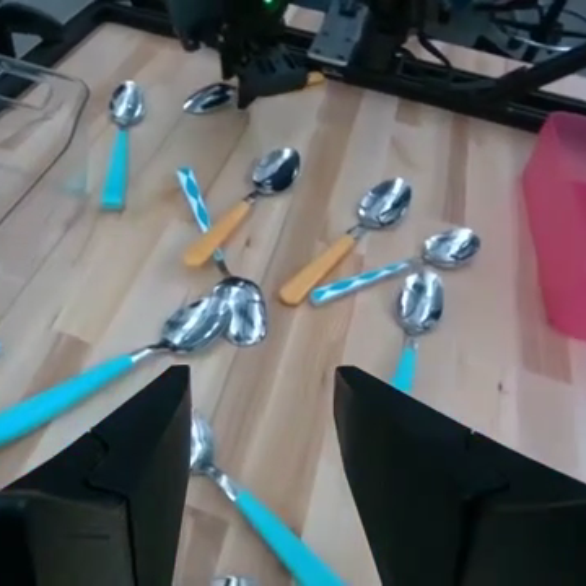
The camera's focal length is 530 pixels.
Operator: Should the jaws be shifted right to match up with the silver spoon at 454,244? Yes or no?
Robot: Yes.
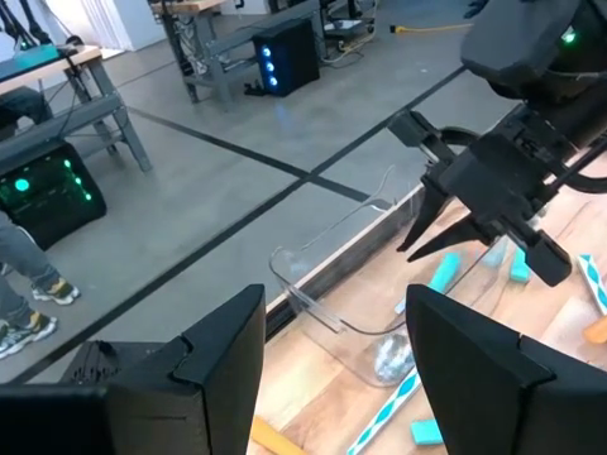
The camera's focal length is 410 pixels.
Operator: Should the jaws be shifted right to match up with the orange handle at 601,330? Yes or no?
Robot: Yes.
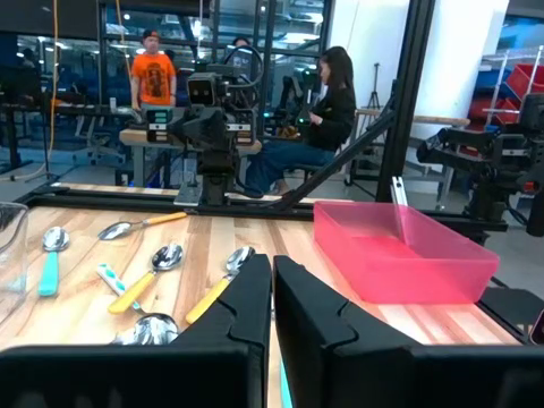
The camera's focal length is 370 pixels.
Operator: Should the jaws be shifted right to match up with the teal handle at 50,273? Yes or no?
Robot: No.
